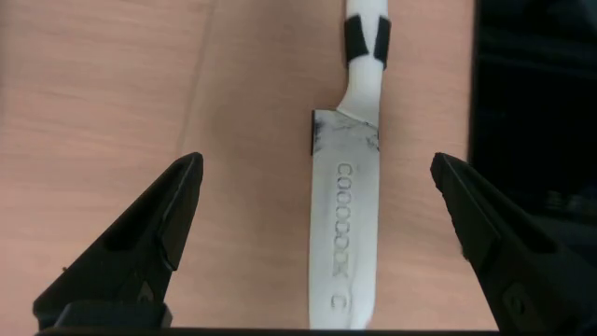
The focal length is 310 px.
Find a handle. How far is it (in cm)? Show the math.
Position in the image: (367, 21)
Opposite edges: (347, 61), (385, 64)
Span in the image = √((385 - 347)² + (64 - 61)²) = 38 px
Real span ≈ 2.8 cm
Depth = focal length × real span / span in the image = 310 × 2.8 / 38 = 22.8 cm
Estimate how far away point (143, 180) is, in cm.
21.4
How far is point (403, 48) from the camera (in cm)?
24.5
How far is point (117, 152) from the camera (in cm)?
21.8
